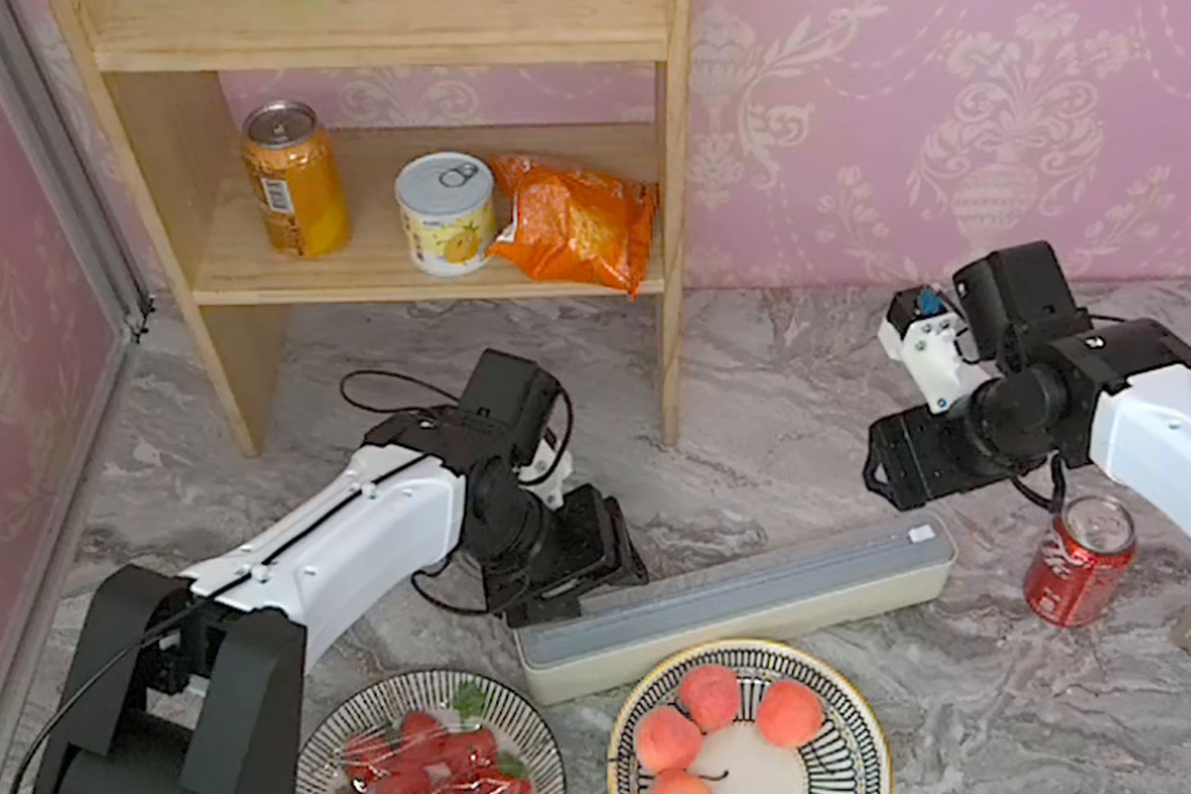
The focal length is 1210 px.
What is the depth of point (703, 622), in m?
0.946
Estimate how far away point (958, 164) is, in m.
1.139
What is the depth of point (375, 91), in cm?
107.4
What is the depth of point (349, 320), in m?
1.219
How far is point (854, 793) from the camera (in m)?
0.891
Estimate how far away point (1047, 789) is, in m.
0.909
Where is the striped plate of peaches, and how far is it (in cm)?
(750, 775), 90.6 cm
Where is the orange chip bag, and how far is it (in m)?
(560, 228), 0.922 m
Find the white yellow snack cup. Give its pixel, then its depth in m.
(447, 197), 0.925 m
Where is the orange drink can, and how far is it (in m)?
(296, 169), 0.886 m
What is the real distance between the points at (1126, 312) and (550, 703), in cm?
70.8
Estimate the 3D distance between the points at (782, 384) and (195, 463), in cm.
55.4
